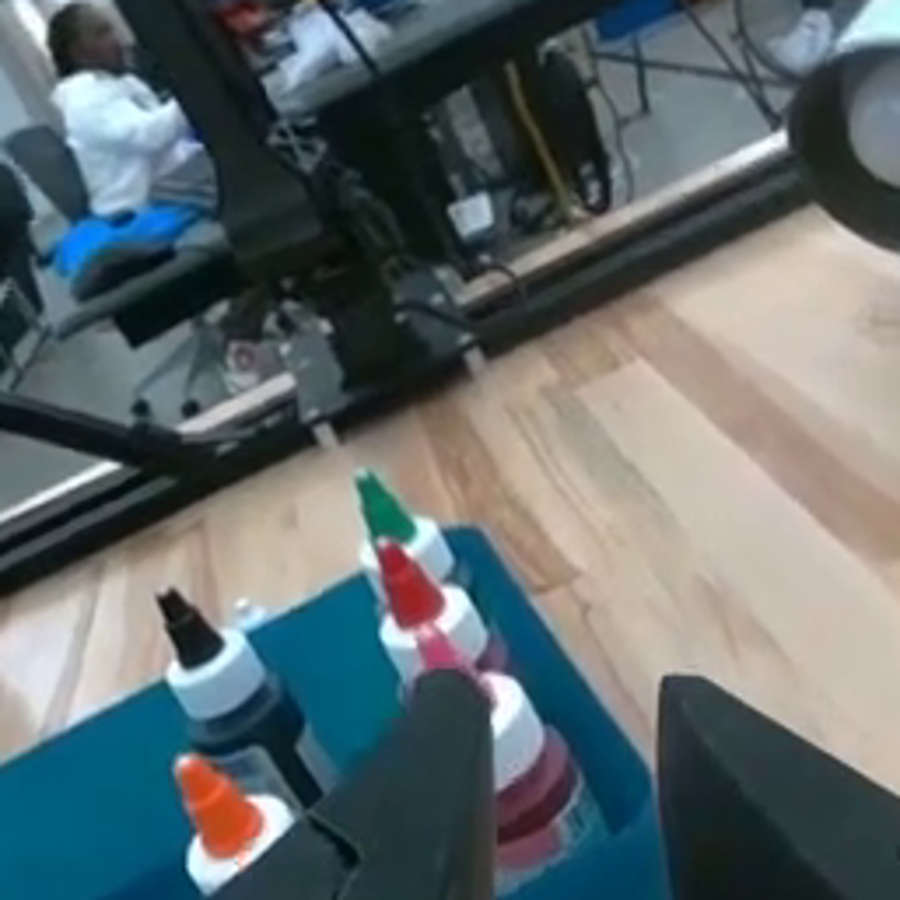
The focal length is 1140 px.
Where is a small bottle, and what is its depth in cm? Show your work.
Position in the image: (246, 723)
Opposite edges: (189, 736), (269, 674)
Size in the image = √((269 − 189)² + (736 − 674)²) = 101 px
Actual size ≈ 3.0 cm
Distance = focal length × actual size ÷ size in the image = 1140 × 3.0 ÷ 101 = 33.9 cm
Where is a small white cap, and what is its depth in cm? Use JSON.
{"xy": [457, 621], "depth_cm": 30.1}
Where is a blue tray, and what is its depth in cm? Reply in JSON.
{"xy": [22, 877], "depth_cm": 43.0}
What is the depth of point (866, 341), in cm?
55.3
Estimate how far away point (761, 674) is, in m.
0.389
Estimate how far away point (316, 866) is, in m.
0.068
